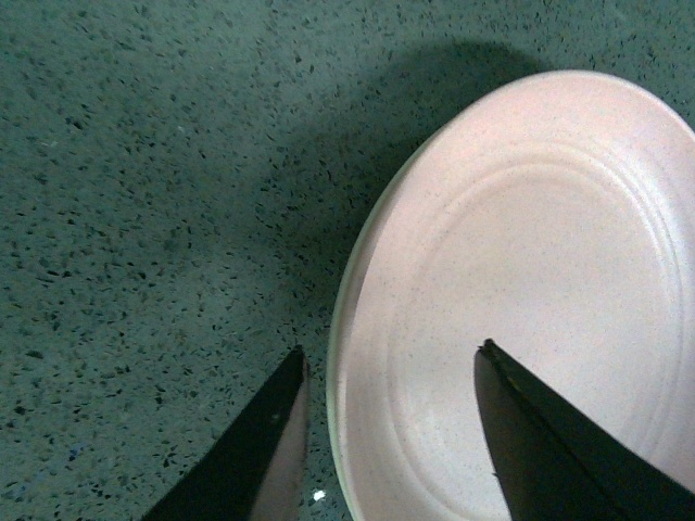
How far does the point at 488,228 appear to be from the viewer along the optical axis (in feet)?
0.559

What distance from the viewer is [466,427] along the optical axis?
16.6 cm

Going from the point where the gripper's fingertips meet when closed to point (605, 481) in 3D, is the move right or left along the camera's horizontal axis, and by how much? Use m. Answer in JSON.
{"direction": "right", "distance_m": 0.028}

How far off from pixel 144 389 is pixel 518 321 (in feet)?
0.459

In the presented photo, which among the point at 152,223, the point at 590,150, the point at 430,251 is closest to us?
the point at 152,223

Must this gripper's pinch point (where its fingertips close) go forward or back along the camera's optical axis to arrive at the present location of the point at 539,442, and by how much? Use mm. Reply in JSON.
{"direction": "back", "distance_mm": 28}

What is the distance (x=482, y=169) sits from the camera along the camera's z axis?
164mm

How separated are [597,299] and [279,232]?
0.480 feet

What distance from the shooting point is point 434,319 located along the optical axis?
0.526ft

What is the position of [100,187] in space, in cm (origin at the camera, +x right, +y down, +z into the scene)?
(-7.4, -2.4, 13.0)

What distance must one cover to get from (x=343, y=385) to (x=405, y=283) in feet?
0.156

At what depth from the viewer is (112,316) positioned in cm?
13.1

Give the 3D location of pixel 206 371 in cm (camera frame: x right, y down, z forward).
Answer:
(-4.6, 3.4, 14.1)

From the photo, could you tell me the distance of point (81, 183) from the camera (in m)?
0.128

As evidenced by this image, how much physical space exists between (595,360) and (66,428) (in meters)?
0.206

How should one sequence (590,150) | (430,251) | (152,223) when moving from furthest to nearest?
(590,150)
(430,251)
(152,223)

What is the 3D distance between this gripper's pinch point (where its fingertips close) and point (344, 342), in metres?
0.025

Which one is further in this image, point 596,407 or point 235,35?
point 596,407

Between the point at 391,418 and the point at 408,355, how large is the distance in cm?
2.3

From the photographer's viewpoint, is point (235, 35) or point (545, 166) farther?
point (545, 166)

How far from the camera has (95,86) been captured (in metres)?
0.129

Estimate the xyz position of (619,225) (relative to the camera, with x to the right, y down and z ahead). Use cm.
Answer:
(12.6, -1.9, 19.9)

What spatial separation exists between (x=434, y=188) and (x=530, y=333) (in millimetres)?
76

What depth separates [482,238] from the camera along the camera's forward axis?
0.555ft

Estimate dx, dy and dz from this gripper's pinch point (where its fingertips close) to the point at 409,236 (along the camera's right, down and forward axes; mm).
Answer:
(13, -32, 50)

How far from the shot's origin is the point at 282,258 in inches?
5.94

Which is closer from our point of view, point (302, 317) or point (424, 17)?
point (302, 317)
